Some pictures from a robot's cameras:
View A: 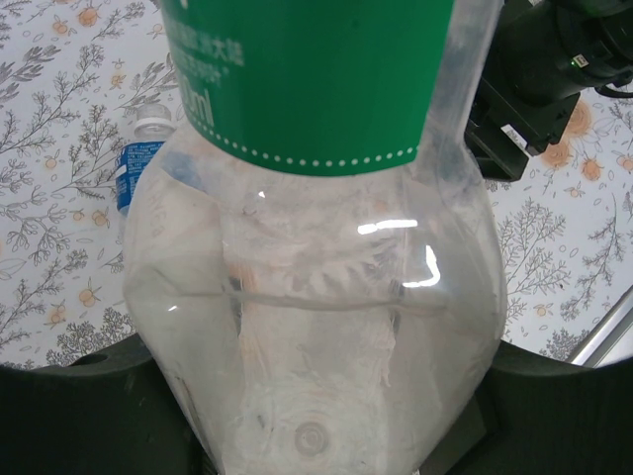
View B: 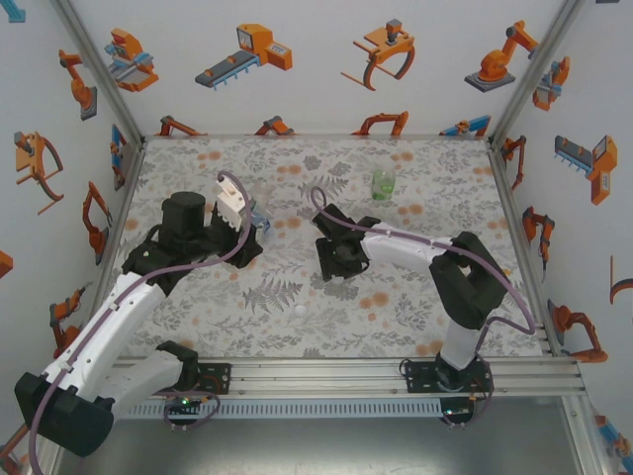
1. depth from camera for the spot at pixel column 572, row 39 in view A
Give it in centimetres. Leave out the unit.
20.0
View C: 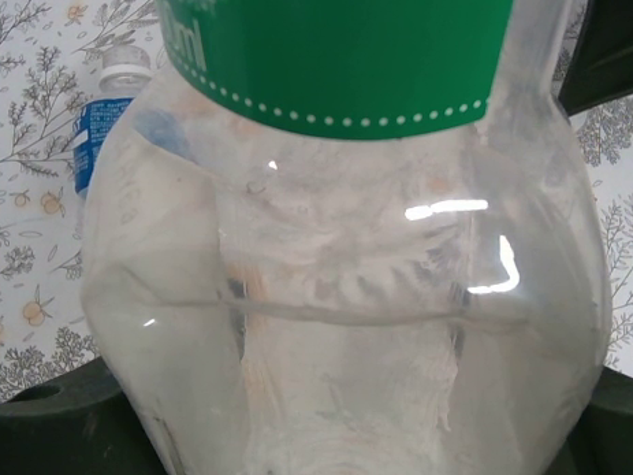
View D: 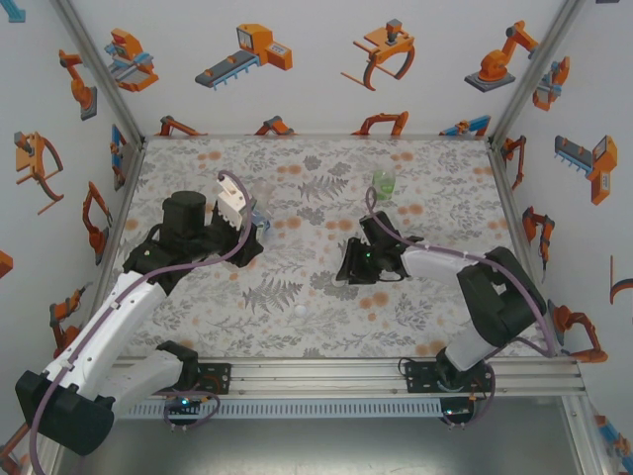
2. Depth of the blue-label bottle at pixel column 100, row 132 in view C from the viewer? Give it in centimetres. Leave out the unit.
29.2
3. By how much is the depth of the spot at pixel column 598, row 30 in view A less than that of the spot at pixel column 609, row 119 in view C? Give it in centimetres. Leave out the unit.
16.5
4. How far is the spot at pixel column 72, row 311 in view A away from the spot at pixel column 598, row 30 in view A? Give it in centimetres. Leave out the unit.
40.8
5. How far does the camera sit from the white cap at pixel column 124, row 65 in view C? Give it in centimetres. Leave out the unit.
31.5
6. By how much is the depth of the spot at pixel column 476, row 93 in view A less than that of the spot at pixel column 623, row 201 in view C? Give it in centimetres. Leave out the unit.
10.1
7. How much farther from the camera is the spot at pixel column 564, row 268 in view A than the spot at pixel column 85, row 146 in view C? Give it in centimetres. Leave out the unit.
6.1
